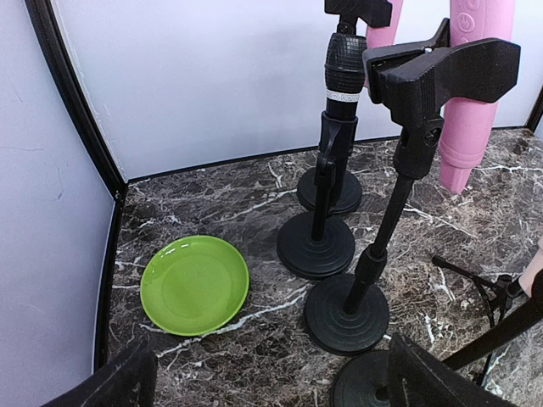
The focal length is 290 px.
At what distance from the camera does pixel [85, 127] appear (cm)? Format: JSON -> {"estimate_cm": 43.7}
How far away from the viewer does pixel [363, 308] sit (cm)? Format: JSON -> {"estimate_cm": 32.5}
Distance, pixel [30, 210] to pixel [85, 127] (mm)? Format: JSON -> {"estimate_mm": 208}
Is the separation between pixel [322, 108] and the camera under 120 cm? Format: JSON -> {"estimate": true}
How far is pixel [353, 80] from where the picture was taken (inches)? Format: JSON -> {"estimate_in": 10.5}
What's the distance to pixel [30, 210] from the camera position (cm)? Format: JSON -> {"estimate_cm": 28.8}
